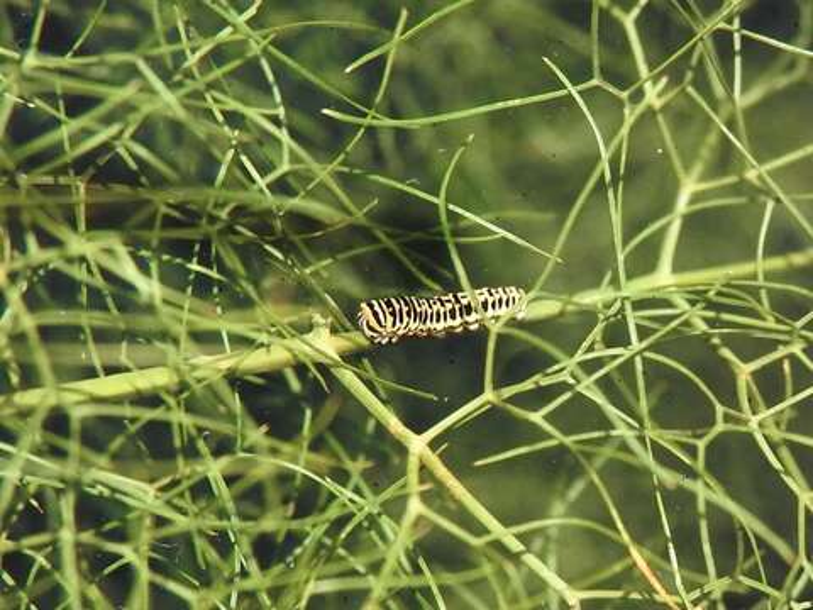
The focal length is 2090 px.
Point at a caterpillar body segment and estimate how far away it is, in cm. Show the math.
Location: (436, 314)
Edges: (359, 324), (524, 302)
Span in the image = √((524 − 359)² + (324 − 302)²) = 166 px
True span ≈ 2.6 cm
Distance from the camera = focal length × true span ÷ span in the image = 2090 × 2.6 ÷ 166 = 32.7 cm
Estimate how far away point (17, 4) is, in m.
0.353
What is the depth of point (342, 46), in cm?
40.6
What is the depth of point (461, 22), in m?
0.422
